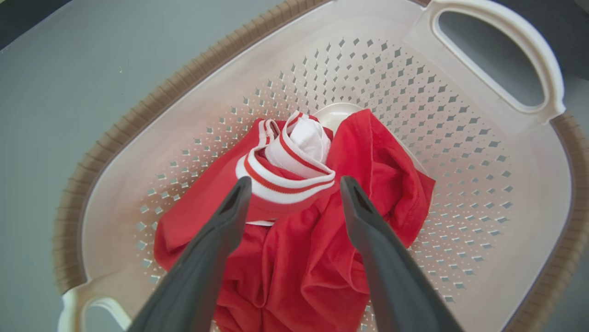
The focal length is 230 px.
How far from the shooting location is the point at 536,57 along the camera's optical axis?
12.8 cm

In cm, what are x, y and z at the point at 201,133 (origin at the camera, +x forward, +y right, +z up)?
(18.1, -7.8, 3.5)

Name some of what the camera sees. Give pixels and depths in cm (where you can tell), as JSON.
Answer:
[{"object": "striped collar", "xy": [285, 184]}, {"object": "clothing", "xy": [322, 258], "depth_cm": 17.0}]

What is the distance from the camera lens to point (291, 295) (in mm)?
175

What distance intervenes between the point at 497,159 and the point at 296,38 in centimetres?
19.1

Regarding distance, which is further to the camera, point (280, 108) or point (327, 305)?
point (280, 108)

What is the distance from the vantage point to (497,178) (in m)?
0.17

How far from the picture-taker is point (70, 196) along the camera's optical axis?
0.12 m

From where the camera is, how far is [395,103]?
0.23 m

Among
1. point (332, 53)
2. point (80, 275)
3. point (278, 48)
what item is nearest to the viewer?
point (80, 275)

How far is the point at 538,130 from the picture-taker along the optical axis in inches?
5.83

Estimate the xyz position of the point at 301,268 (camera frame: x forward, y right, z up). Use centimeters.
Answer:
(17.8, 0.4, -7.4)

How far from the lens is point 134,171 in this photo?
150 millimetres

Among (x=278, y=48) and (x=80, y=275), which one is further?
(x=278, y=48)

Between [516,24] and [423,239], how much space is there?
179 millimetres

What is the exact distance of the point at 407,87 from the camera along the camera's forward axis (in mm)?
209

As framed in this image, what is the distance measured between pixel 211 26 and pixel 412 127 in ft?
0.97

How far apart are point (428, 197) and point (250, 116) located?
196 millimetres
